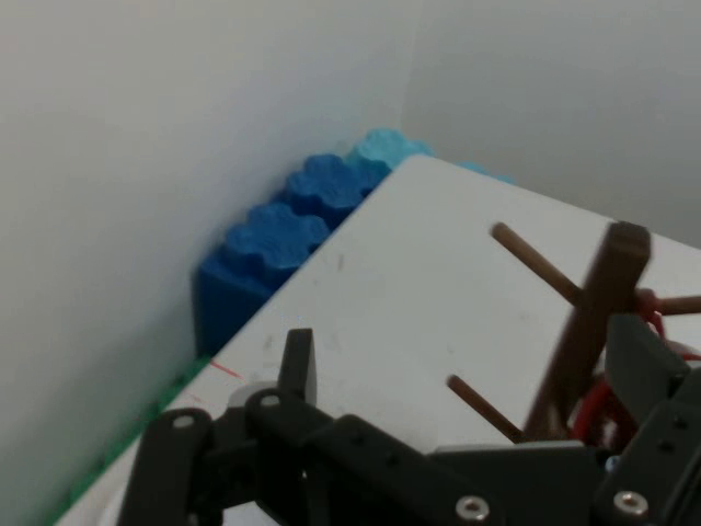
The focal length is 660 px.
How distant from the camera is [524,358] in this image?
0.671 meters

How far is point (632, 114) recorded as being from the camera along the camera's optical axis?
1.122 meters

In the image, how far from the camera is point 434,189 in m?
0.878

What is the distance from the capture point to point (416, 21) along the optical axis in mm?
1174

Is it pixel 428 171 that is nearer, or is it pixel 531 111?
pixel 428 171

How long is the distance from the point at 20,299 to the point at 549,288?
54.3 cm

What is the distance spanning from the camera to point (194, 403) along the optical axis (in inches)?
23.02

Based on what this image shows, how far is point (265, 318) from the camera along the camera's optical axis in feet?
2.192

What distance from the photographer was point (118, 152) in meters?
0.622

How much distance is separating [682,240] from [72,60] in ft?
3.587

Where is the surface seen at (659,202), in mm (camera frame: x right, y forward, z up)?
(555, 1202, 108)

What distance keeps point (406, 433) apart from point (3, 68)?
430mm

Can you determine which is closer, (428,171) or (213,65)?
(213,65)

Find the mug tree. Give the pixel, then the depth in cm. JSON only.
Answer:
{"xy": [598, 323], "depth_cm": 35.8}

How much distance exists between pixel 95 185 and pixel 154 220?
10.6 centimetres

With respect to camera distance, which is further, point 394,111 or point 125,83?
point 394,111

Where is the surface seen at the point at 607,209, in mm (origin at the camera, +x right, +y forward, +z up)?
(477, 1243, 98)

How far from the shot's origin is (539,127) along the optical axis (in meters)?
1.200
